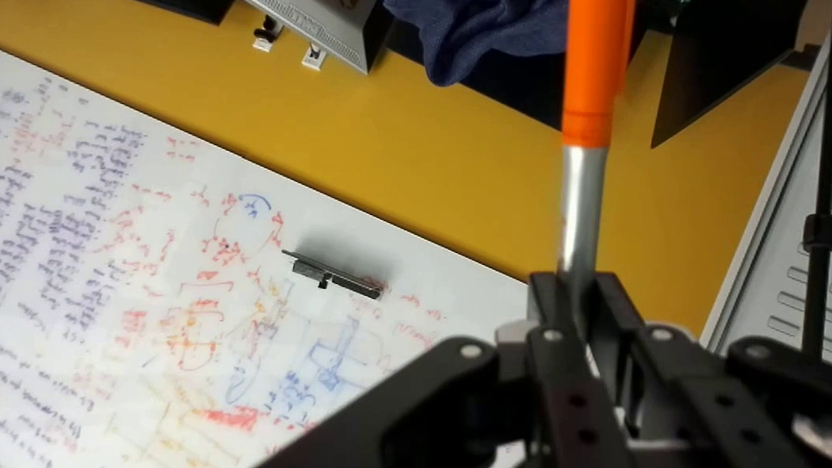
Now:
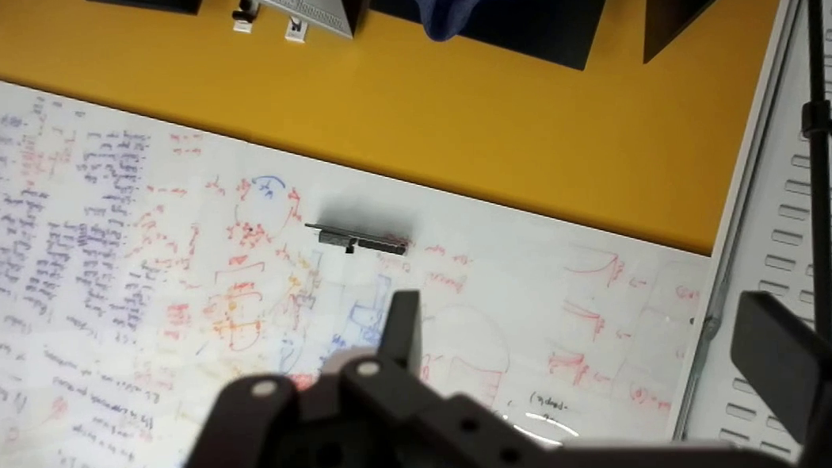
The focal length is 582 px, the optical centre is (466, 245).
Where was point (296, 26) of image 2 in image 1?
[315, 53]
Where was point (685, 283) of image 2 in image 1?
hidden
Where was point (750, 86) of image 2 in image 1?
[755, 190]
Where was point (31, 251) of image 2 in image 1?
[0, 229]
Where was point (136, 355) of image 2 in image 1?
[80, 356]
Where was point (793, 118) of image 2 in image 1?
[794, 229]
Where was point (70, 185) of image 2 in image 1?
[56, 169]
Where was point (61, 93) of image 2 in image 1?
[69, 78]
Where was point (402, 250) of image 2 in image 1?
[377, 294]
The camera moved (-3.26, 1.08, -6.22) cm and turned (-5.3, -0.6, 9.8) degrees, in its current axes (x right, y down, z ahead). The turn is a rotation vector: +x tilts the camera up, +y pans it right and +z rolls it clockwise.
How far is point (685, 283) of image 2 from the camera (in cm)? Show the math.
Same point in image 1: hidden, so can't triangulate
Estimated depth ≈ 146.8 cm
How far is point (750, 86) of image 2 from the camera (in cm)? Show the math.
Same point in image 1: (755, 190)
Lens distortion: small
Corrected for the turn = (755, 190) rotated by (5.3, 0.6, -9.8) degrees = (749, 85)
Shift in x = 749 − 750 = -1 px, too small to triangulate
Estimated depth ≈ 147.5 cm
